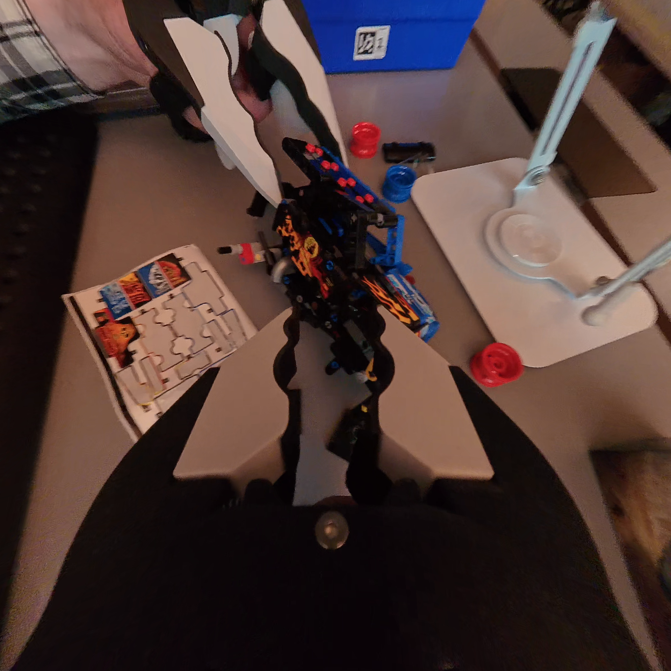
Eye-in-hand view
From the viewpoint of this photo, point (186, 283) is 24 centimeters away.
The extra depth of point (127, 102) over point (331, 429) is 10 centimeters.
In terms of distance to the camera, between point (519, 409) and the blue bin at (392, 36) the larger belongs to the blue bin at (392, 36).
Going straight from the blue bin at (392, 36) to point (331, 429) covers 46 centimeters.
